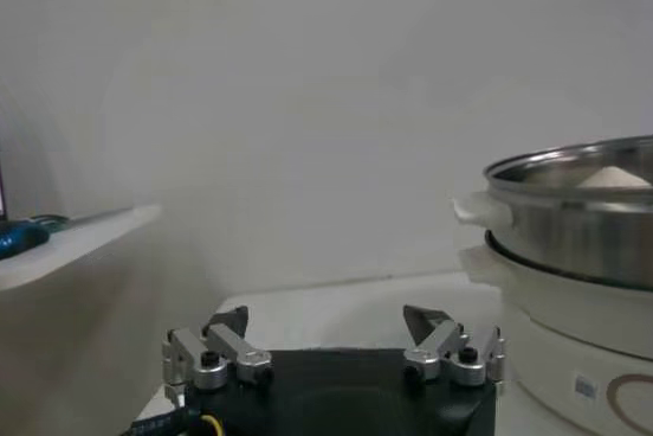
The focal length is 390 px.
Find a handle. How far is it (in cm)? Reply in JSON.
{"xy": [483, 211], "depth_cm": 36.5}
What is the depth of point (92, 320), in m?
0.84
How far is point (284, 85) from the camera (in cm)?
68.5
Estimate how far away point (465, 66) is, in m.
0.64
